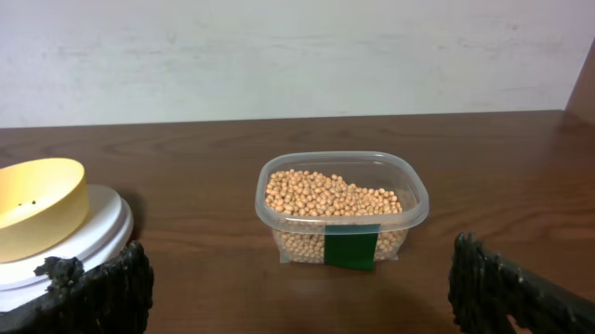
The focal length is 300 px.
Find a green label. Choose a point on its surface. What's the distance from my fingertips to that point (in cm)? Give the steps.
Where the fingertips would meet: pixel (294, 276), depth ≈ 9.5 cm
Green label: pixel (350, 245), depth ≈ 26.5 cm
Forward = object depth − fingertip depth = 26.5 − 9.5 = 17.0 cm
Right of the fingertips ≈ 4.9 cm
Down from the fingertips ≈ 3.6 cm
Distance = √(forward² + right² + down²) = √(17.0² + 4.9² + 3.6²) = 18.1 cm
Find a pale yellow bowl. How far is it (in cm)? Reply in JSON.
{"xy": [33, 185], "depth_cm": 31.7}
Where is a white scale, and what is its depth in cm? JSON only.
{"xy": [94, 244], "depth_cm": 28.1}
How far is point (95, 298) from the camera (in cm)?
7.3
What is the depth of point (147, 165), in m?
0.479
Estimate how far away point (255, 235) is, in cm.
33.9
